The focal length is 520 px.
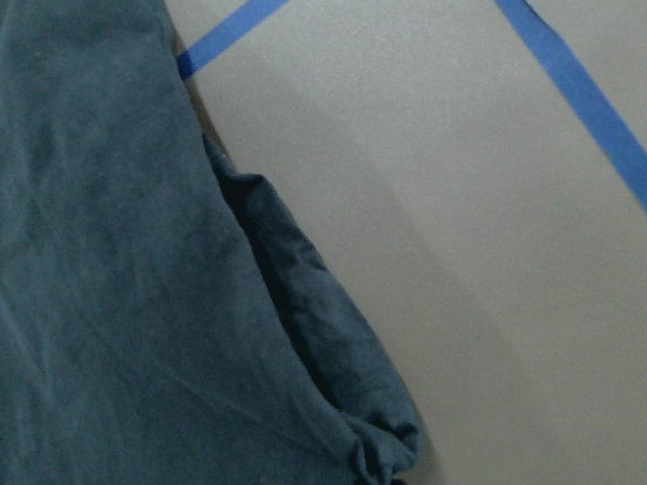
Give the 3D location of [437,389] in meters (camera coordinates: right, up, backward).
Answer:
(0.037, -0.048, -0.168)

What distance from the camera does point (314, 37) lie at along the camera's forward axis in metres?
0.184

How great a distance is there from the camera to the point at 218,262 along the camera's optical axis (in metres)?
0.168

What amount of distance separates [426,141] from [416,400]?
0.283 ft

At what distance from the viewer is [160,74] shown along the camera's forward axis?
0.588ft

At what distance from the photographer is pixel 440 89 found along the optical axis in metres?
0.171

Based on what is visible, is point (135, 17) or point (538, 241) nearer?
point (538, 241)

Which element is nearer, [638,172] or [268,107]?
[638,172]

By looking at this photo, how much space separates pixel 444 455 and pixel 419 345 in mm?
36

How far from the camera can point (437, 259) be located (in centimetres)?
16.9

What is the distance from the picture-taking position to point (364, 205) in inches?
6.96

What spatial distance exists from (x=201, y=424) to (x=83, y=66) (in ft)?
0.431

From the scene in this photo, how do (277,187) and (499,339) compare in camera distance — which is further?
(277,187)

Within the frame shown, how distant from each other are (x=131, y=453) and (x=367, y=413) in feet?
0.290

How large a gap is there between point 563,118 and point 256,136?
0.343 feet

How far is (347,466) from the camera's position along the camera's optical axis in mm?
158

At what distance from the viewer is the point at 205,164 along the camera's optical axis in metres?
0.172

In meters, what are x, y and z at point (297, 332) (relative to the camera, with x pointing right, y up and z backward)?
(-0.009, -0.030, -0.174)

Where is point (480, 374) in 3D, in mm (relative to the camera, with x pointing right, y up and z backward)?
(50, -42, -164)

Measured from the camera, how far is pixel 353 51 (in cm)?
17.9

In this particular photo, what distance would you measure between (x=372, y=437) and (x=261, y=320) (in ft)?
0.163
